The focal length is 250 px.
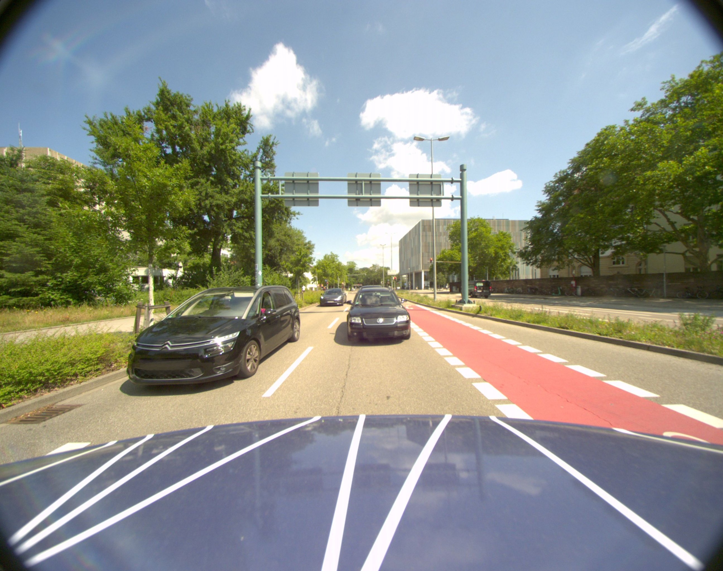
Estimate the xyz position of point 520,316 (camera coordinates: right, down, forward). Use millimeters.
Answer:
(5660, 1022, 9135)

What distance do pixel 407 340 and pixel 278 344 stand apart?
3260 mm

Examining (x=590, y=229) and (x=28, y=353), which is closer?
(x=28, y=353)

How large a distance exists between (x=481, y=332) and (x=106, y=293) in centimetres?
1827

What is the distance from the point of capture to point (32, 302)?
11524 mm

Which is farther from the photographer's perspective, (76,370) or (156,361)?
(76,370)

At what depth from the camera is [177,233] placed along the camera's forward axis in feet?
22.4

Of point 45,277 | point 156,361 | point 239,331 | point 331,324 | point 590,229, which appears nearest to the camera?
point 156,361

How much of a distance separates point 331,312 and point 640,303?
74.9 feet

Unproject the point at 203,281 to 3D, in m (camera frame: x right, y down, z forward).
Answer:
(-14.26, -0.63, 22.74)

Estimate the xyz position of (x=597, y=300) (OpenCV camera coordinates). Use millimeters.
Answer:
(21081, 1066, 22838)

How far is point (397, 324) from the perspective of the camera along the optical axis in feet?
21.4

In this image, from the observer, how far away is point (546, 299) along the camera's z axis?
2809cm

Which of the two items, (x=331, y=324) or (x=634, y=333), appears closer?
(x=634, y=333)

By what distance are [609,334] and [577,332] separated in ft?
3.93

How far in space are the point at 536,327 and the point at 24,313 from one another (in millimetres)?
21337

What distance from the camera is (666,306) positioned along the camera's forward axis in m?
17.0

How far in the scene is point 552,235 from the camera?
27.7 m

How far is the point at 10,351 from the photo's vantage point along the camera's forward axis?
4.00 m

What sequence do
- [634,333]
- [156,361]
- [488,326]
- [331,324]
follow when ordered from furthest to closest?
[331,324], [488,326], [634,333], [156,361]

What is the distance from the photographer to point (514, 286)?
39.5 m

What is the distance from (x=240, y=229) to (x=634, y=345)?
25100 mm

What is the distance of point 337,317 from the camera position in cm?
1380
